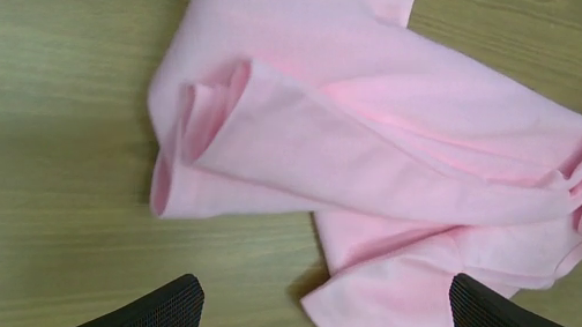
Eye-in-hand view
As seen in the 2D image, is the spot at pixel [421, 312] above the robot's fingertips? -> No.
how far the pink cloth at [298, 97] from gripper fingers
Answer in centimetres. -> 13.3 centimetres, roughly.
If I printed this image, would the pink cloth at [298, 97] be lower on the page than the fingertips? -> No.
